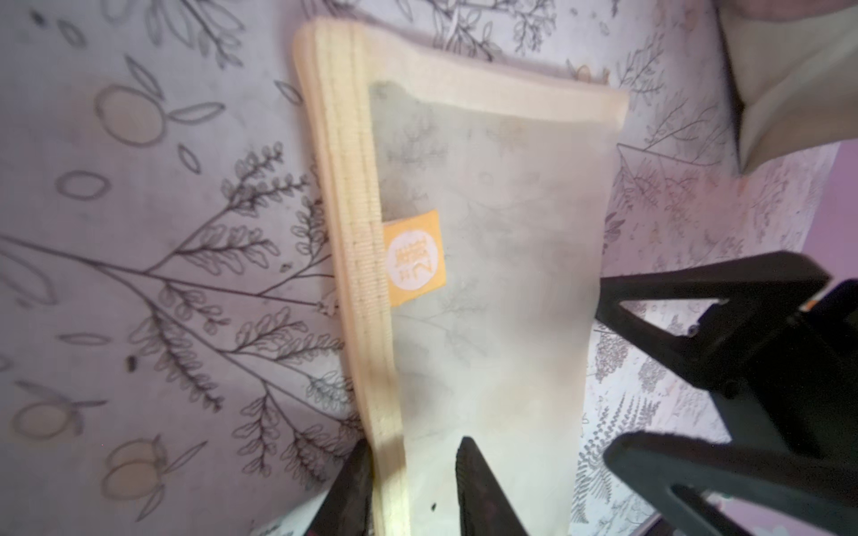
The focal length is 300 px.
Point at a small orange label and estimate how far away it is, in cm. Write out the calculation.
Location: (415, 257)
Edge pixels: (409, 218), (419, 296)
Size in pixels = √((419 - 409)² + (296 - 218)²) = 79 px
Actual size ≈ 2.1 cm
Distance = focal length × actual size / size in pixels = 300 × 2.1 / 79 = 8.0 cm
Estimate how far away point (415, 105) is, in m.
0.079
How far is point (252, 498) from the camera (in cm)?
7.9
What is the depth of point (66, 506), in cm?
6.0
